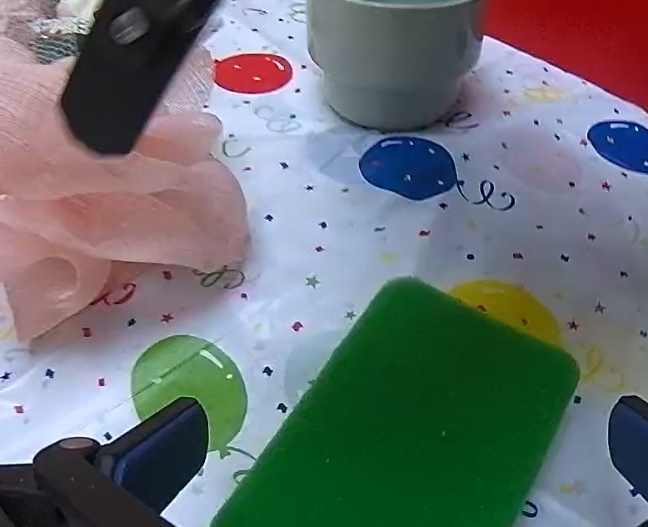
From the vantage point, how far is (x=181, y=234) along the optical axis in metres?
0.21

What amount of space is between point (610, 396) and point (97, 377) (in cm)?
18.4

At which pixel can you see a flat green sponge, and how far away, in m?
(408,441), 0.163 m

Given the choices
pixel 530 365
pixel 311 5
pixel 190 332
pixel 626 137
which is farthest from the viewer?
pixel 626 137

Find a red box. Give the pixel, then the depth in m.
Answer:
(591, 7), 0.303 m

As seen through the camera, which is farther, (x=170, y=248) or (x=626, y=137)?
(x=626, y=137)

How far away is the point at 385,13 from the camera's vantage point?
0.24m

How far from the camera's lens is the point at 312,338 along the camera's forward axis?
224 mm

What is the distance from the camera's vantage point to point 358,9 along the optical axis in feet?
0.81

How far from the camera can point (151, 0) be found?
8.3 cm

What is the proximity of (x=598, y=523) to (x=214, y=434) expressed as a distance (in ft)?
0.42

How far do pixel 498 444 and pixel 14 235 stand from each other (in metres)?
0.15

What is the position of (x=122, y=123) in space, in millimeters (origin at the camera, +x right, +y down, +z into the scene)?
(-36, -24, 105)

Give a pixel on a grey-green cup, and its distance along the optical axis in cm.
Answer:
(396, 32), 25.2 cm

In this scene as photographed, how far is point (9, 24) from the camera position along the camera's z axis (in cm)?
34.7

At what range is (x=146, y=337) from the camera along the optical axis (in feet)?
0.74

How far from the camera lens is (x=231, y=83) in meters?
0.34

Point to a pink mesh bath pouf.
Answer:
[83, 191]

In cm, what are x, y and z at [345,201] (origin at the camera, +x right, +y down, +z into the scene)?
(0.9, -2.7, 26.9)

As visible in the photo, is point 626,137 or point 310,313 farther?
point 626,137

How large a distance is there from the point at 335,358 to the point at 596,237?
139mm
